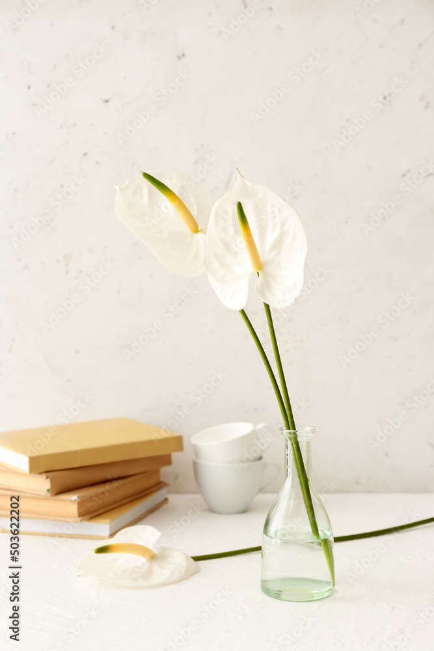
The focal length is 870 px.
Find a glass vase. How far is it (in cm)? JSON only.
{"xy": [297, 532], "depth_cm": 97.0}
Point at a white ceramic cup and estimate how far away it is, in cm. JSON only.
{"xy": [231, 484], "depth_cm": 128.3}
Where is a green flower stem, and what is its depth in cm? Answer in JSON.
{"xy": [298, 451], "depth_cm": 96.7}
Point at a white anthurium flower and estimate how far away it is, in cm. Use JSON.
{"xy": [256, 247], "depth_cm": 92.1}
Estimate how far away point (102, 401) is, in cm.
145.0
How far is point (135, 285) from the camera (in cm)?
143.8
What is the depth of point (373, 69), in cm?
139.4
